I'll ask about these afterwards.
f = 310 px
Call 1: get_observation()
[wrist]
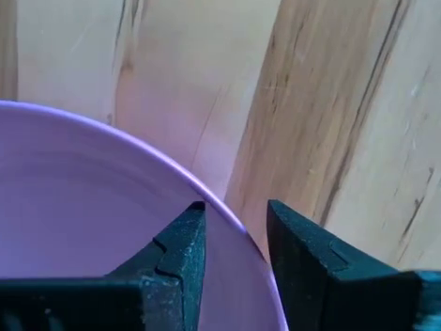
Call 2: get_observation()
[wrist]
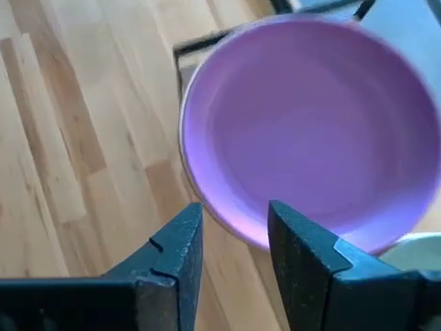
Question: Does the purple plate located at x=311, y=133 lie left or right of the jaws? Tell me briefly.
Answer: Right, as far as I can tell.

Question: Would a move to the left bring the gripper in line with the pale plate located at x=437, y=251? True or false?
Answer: False.

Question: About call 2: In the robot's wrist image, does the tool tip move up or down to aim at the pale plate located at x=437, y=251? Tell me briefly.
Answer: Direction: down.

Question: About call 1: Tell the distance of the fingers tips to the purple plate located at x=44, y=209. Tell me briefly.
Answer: 8.5 cm in a straight line.

